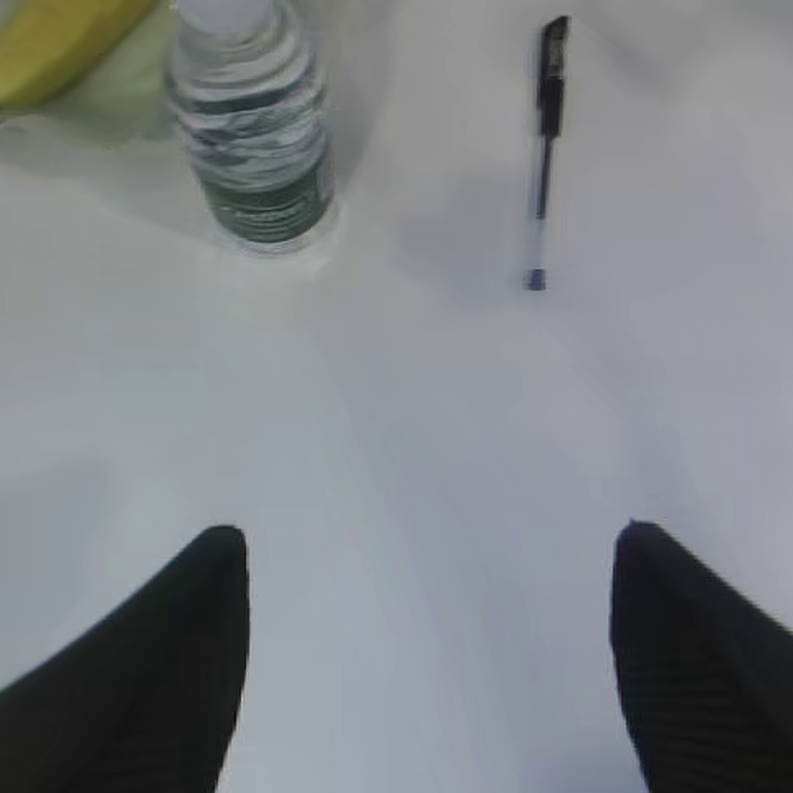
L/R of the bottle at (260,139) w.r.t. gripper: Left.
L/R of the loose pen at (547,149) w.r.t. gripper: Right.
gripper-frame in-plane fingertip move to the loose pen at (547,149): Right 6.2 centimeters; up 2.9 centimeters.
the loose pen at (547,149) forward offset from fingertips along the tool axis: 32.6 centimeters.
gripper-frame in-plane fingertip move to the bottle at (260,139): Left 6.0 centimeters; up 4.5 centimeters.
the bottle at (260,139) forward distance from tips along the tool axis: 20.1 centimeters.
